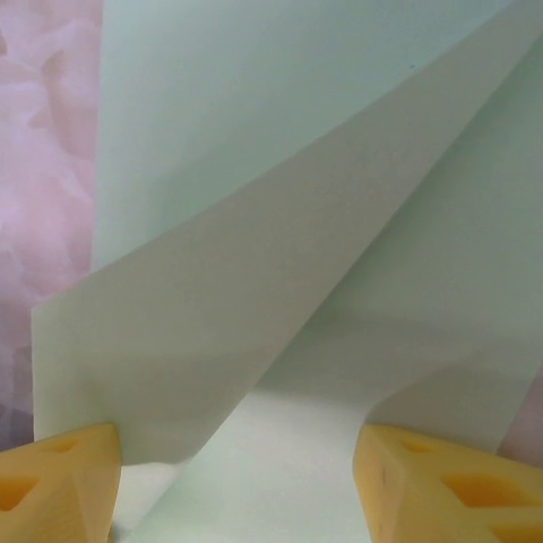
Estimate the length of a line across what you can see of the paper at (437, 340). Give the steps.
Actual size: about 3.6 cm
Edges: (352, 270), (517, 406)
Size in pixels = sqrt((517 - 352)^2 + (406 - 270)^2) = 214 px
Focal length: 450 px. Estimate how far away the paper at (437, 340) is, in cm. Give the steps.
Depth = focal length * actual size / size in pixels = 450 * 3.6 / 214 = 7.6 cm
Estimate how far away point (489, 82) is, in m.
0.065
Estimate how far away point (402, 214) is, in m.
0.075
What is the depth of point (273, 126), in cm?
8.1
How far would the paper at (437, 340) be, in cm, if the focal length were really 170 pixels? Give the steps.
Depth = focal length * actual size / size in pixels = 170 * 3.6 / 214 = 2.9 cm
